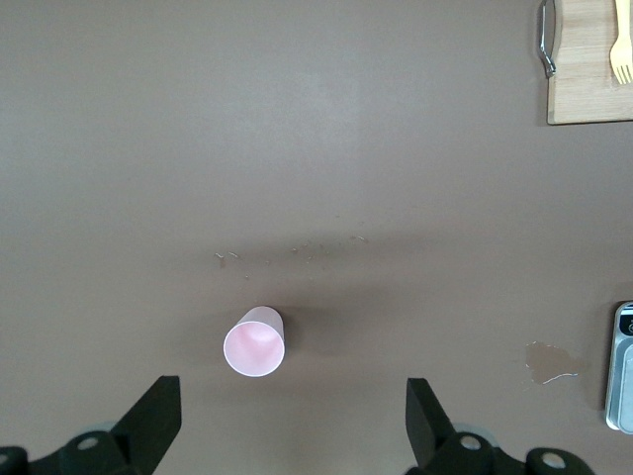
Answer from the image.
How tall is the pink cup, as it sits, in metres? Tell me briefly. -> I'd say 0.08 metres.
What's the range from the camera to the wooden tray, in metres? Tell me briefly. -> Looks like 0.50 metres.
